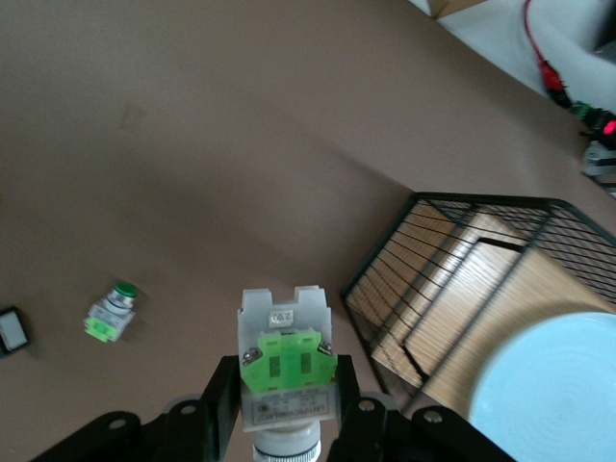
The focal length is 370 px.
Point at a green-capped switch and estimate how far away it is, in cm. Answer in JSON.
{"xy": [110, 315], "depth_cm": 42.0}
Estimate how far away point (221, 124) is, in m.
0.425
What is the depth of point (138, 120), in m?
0.419
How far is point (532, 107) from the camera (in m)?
0.440
